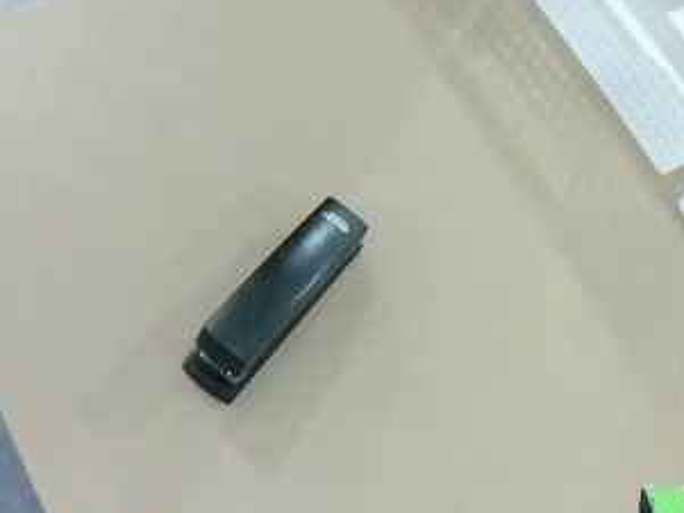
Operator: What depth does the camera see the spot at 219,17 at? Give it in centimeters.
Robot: The distance from the camera to the spot at 219,17 is 51.7 cm.
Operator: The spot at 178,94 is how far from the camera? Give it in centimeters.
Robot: From the lens, the spot at 178,94 is about 48.8 cm away.
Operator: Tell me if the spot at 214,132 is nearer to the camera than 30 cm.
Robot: Nope
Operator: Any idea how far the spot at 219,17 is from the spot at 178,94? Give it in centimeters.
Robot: Going straight from the spot at 219,17 to the spot at 178,94 covers 6.7 cm.
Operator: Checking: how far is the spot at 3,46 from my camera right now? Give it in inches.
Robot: The spot at 3,46 lies at roughly 18.8 in from the camera.
